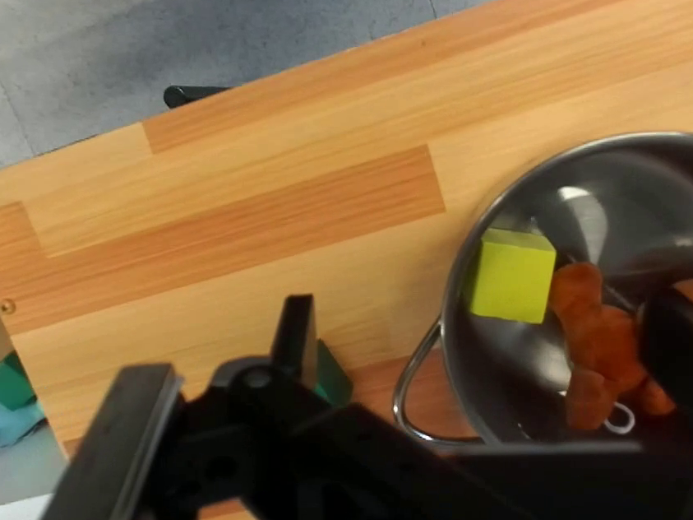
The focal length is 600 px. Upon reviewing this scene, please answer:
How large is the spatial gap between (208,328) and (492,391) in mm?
140

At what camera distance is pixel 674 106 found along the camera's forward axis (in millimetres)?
238

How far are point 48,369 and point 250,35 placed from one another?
0.580m

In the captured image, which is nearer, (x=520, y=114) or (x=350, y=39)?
(x=520, y=114)

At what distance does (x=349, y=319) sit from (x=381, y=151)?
0.081m

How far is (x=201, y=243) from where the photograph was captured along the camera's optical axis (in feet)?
0.947

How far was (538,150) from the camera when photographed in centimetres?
25.2

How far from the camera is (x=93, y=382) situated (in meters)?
0.319

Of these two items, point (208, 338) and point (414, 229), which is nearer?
point (414, 229)

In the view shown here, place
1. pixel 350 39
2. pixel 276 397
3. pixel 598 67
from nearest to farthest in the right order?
pixel 276 397 < pixel 598 67 < pixel 350 39

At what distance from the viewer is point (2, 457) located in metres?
0.427

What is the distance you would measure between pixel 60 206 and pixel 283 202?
107 mm

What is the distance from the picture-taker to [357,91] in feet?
0.846

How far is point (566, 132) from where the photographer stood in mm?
248

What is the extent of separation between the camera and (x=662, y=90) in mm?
237

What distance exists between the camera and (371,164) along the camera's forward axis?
266mm

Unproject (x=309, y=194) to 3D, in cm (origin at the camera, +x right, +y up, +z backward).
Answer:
(-1.6, 3.0, -27.4)

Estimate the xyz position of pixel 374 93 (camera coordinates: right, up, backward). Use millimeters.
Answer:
(12, 71, -257)

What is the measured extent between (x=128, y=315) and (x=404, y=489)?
25.4 centimetres

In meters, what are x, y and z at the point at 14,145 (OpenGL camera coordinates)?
(-0.470, 0.163, -0.888)

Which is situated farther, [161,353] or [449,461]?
[161,353]

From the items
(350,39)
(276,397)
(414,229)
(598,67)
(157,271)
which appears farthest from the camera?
(350,39)

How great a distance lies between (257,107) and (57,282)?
0.134 m
